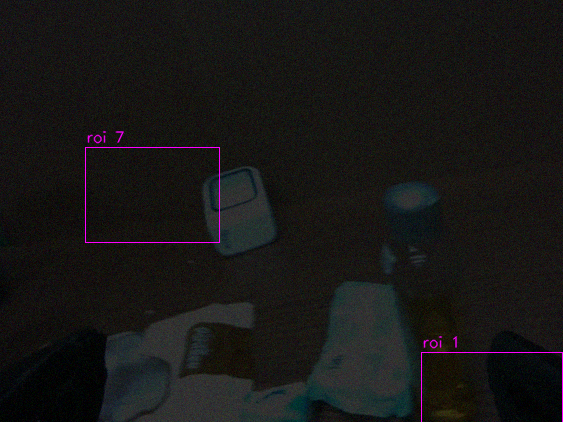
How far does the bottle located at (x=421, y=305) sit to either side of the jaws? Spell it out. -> six centimetres right
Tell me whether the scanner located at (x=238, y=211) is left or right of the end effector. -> left
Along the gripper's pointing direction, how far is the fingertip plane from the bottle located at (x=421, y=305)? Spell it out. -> ten centimetres
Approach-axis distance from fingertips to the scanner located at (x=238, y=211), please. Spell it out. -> forty-one centimetres
